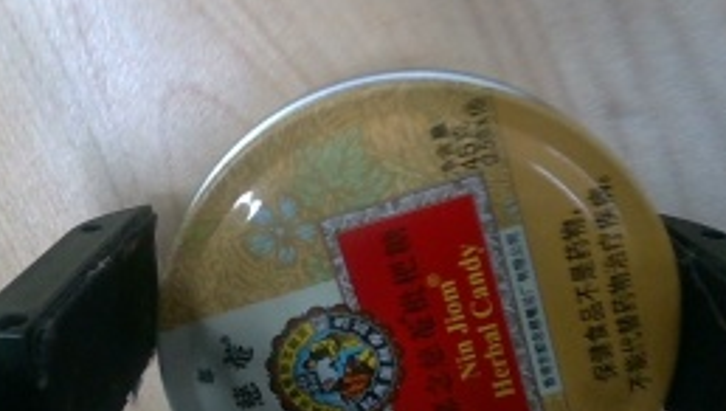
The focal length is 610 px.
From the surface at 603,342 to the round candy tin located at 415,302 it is 2.6 cm.
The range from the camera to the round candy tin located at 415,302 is 8.2 cm.
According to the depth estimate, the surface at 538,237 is 8.1 cm from the camera.
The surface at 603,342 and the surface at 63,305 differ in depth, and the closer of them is the surface at 63,305.
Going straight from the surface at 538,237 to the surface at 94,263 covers 5.6 cm.
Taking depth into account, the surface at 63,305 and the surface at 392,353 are 4.3 cm apart.
